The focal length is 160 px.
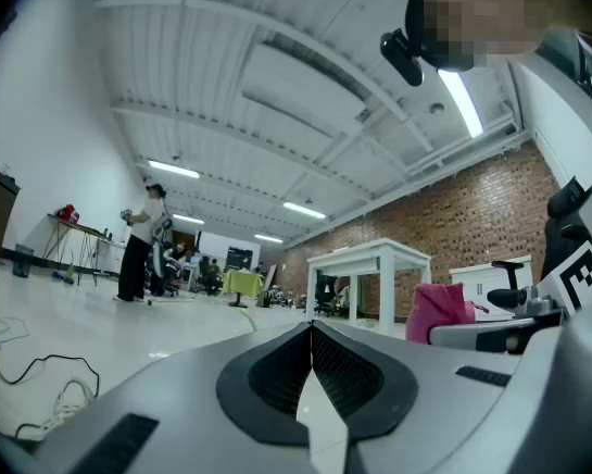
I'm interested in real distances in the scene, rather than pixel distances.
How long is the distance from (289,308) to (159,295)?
115.71 inches

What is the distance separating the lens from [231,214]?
5.781 metres

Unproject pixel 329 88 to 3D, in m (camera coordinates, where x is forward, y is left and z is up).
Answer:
(1.456, -0.350, 1.669)

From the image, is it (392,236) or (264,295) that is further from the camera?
(264,295)

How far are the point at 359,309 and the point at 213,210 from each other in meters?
5.499

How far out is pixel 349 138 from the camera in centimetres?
236.7

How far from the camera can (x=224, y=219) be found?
6143 millimetres

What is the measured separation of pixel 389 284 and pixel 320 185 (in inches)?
133.13

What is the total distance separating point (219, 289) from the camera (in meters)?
4.990

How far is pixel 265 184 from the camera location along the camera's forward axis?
3975 millimetres

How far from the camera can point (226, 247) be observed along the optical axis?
625.0 centimetres

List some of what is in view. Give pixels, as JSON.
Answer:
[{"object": "cloth", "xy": [441, 311]}]

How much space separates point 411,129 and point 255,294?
394.8cm

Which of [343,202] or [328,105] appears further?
[343,202]

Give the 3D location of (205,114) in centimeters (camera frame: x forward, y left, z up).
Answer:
(219.1, 150.9, 201.4)

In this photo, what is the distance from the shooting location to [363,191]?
3.630 metres

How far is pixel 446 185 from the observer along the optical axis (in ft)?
7.022

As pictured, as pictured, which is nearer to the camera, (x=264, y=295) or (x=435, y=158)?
(x=435, y=158)
